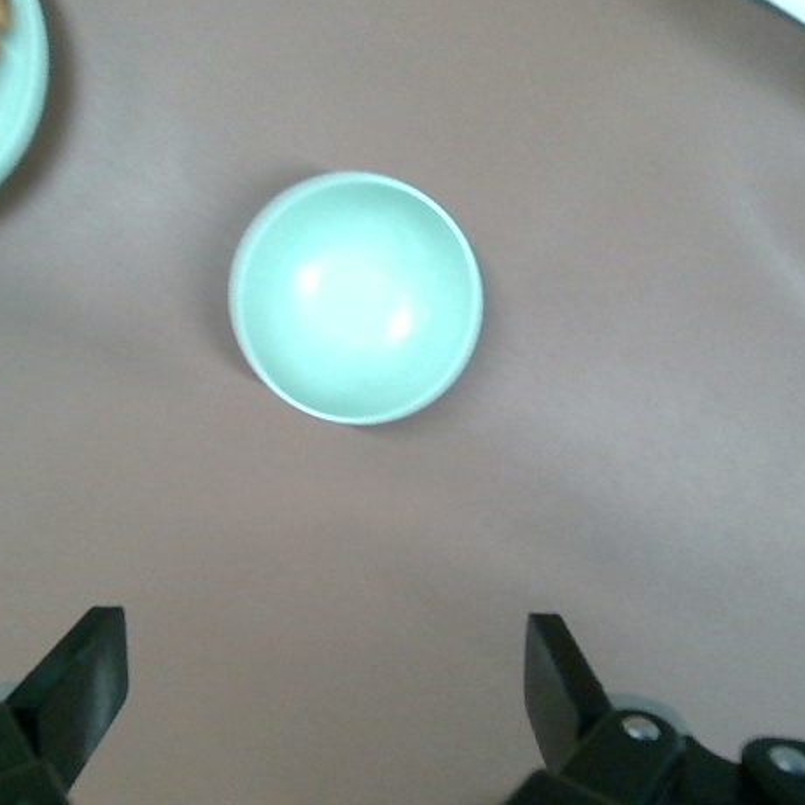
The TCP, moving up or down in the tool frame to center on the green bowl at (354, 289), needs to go 0.102 m up.
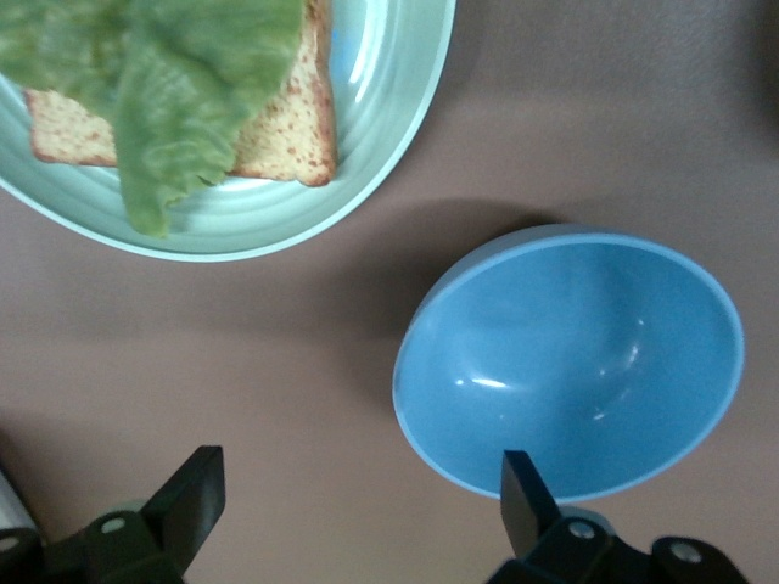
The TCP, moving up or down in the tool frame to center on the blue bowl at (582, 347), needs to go 0.030 m up.
